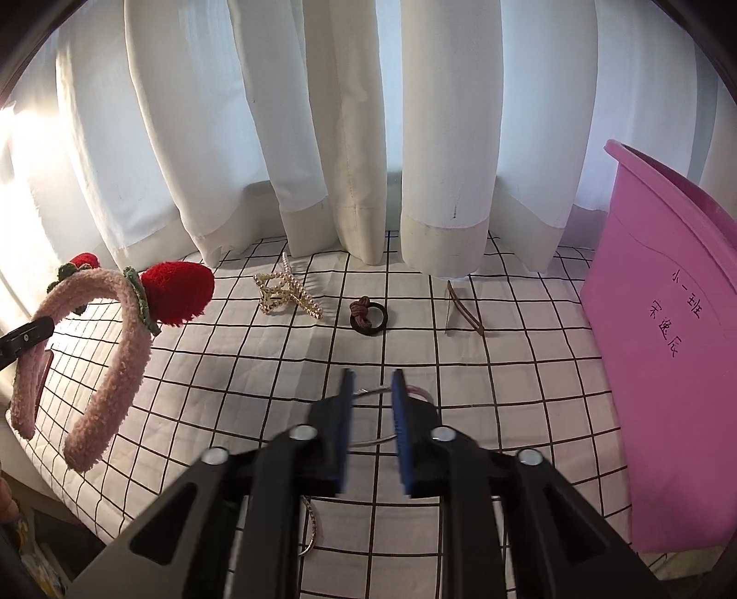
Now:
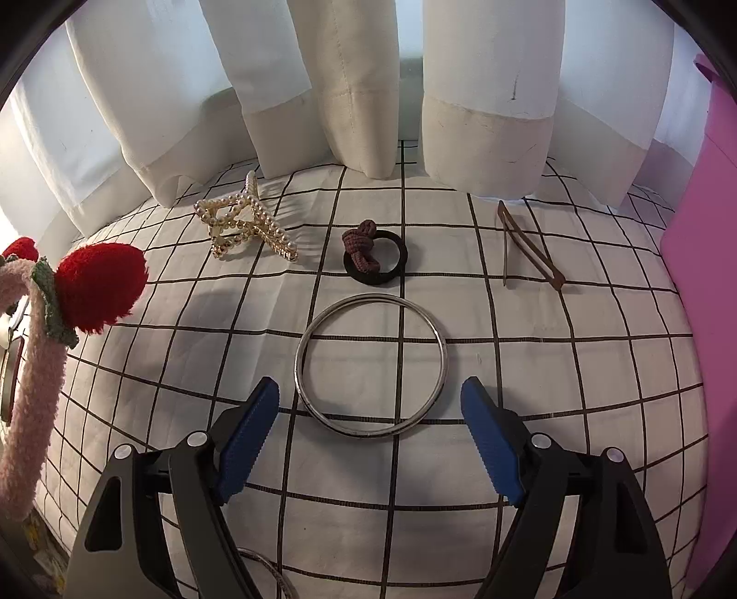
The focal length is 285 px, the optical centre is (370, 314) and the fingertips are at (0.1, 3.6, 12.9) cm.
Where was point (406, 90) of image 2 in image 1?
[392, 196]
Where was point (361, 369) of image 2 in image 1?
[361, 381]
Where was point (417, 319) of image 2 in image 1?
[392, 354]
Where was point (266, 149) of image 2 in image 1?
[295, 237]
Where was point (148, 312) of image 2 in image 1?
[210, 345]
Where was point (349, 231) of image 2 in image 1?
[354, 302]
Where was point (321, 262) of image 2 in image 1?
[336, 320]
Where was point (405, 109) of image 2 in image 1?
[390, 210]
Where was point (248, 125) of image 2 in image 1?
[284, 219]
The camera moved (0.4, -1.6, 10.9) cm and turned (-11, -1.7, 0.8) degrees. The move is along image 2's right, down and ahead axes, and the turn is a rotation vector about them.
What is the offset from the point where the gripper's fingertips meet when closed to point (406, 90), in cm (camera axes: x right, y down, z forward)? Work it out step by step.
In image 1: (392, 196)
Lens distortion: too large to triangulate
Estimated depth ≈ 18.7 cm
Right of the camera ≈ 3.2 cm
Down from the camera ≈ -19.3 cm
From the fingertips = (right, down, depth) − fingertips = (3.2, -19.3, 18.7) − (0.1, 3.6, 12.9) = (3.1, -22.9, 5.8) cm
Between the fingers? no
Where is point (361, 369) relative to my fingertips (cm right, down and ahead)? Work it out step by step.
In image 1: (361, 381)
Lens distortion: small
Corrected for the turn = (361, 381) rotated by (11, 1.7, -0.8) degrees = (370, 325)
Shift in y = 325 − 369 = -44 px
Pixels from centre = 325 − 314 = 11 px
Depth = (focal length × move down − pixels from centre × move ahead) / shift = (285 × (-1.6) − 11 × 10.9) / (-44) = (-456 − 119.9) / (-44) = -575.9 / (-44) = 13.1 cm
Right of the camera = (x − centre x) × depth / focal length = (361 − 370) × 13.1 / 285 = -0.4 cm
Down from the camera = (y − centre y) × depth / focal length = (369 − 314) × 13.1 / 285 = 2.5 cm
From the fingertips = (right, down, depth) − fingertips = (-0.4, 2.5, 13.1) − (0.1, 3.6, 12.9) = (-0.5, -1.1, 0.2) cm
Between the fingers? yes
